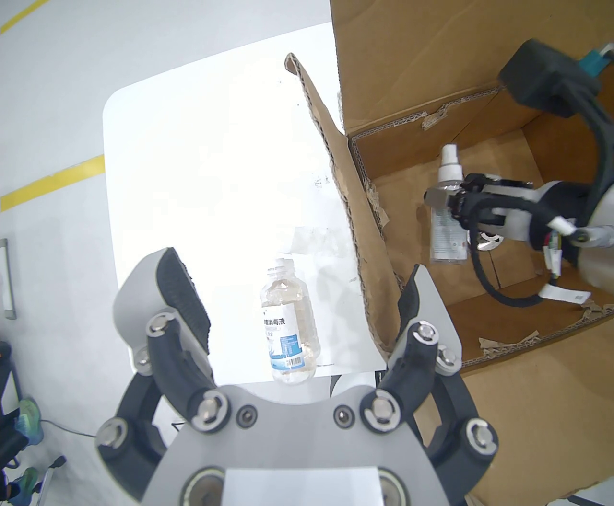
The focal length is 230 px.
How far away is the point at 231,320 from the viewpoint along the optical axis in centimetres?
39.4

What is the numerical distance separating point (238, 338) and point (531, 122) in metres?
0.571

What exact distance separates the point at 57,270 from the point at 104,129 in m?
1.212

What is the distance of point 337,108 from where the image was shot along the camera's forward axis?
1.212 feet

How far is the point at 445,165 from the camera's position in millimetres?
266

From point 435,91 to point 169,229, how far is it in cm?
43.0

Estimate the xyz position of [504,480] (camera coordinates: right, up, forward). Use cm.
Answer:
(17.7, -19.5, 16.8)

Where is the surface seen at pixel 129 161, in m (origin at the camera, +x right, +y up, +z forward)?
(-0.326, 0.179, 0.422)

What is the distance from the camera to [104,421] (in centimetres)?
109.7

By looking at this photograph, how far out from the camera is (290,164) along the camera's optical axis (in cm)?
38.1

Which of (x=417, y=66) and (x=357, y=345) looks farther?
(x=357, y=345)

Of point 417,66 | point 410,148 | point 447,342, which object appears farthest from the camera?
point 410,148

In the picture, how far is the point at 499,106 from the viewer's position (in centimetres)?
24.0

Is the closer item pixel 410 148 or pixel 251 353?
pixel 410 148

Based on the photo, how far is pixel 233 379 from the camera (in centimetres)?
39.2

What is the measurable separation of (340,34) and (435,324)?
0.176 metres

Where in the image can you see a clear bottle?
[289, 326]

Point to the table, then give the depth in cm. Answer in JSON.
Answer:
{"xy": [193, 144], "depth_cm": 40.4}

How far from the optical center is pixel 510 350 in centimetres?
19.8
